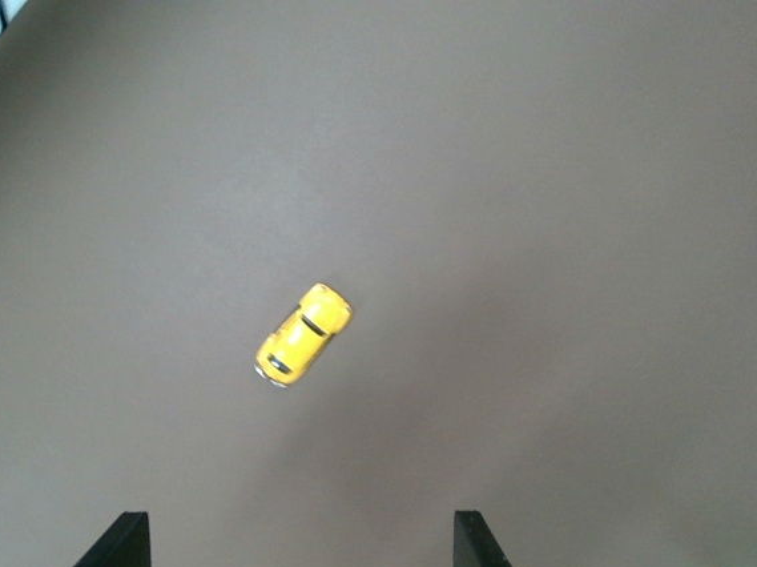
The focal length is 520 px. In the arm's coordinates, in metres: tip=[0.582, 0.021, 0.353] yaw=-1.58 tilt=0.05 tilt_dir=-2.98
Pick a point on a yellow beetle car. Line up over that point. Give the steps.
Yellow beetle car: pixel (321, 316)
Going straight down, the gripper lands at: (321, 341)
Error right in the picture ≈ 0.000 m
Error up in the picture ≈ 0.024 m
Picture right, in the arm's axes = (cos(yaw), sin(yaw)) = (cos(-1.58), sin(-1.58)) = (-0.009, -1.000)
Picture up, in the arm's axes = (-sin(yaw), cos(yaw)) = (1.000, -0.009)
Move = error right × picture right + error up × picture up = 0.000 × (-0.009, -1.000) + 0.024 × (1.000, -0.009) = (0.024, 0.000) m
New position = tip + move = (0.582, 0.021) + (0.024, 0.000) = (0.606, 0.021) m
Distance to move = √(0.024² + 0.000²) = 0.024 m
Lined up already (within 0.02 m)? 0.024 ≥ 0.02, so no
